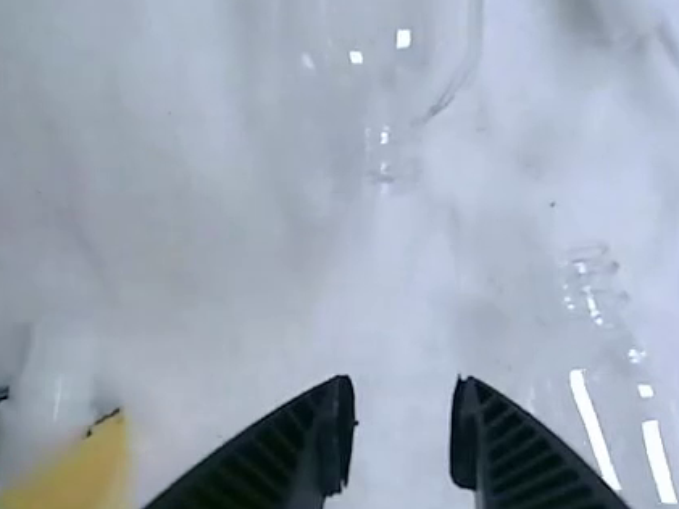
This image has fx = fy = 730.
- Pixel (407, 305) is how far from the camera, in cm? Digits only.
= 17.7
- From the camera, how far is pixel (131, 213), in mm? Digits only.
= 180
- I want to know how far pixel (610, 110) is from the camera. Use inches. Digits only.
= 6.6
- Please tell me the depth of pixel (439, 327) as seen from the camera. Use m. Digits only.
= 0.177
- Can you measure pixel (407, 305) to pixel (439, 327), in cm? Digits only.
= 1.0
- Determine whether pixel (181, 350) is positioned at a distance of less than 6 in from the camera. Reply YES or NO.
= NO
